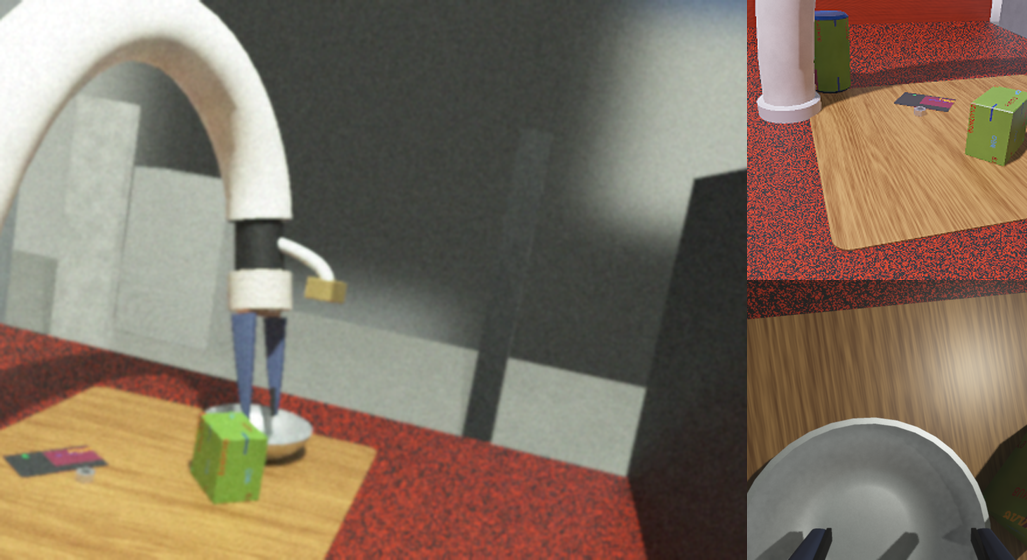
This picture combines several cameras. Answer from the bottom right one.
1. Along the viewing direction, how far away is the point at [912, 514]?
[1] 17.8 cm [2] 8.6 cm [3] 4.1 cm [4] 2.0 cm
[1]
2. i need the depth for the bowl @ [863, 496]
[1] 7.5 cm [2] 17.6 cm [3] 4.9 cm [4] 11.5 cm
[2]
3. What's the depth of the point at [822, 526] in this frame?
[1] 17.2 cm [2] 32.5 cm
[1]
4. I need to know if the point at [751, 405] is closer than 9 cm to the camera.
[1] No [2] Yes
[1]
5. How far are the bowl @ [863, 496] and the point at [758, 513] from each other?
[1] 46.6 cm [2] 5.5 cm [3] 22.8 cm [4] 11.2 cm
[2]
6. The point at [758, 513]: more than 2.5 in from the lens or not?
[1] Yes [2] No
[1]
